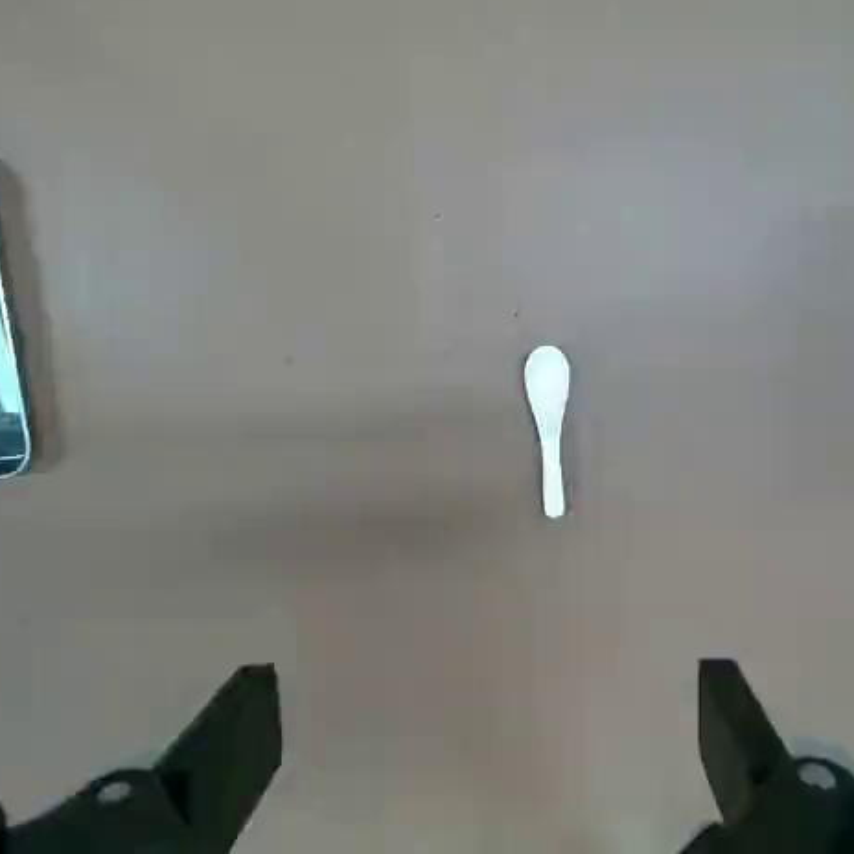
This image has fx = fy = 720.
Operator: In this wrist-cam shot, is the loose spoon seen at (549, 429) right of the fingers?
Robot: Yes
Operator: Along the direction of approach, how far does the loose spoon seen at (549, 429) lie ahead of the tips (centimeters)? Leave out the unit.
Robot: 44.0
